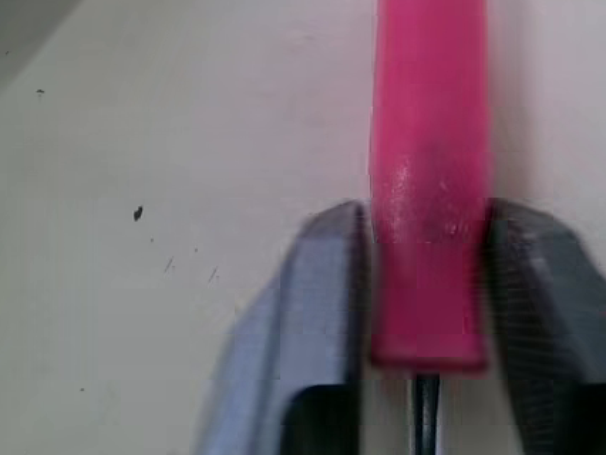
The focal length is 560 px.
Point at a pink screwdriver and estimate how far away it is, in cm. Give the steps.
Pixel: (430, 124)
Edges: (371, 208), (487, 208)
Size in pixels = 487 - 371 = 116 px
True size ~ 1.9 cm
Distance = focal length * true size / size in pixels = 560 * 1.9 / 116 = 9.2 cm
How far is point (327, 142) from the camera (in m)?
0.111
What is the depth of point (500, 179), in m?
0.106
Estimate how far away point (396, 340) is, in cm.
8.4
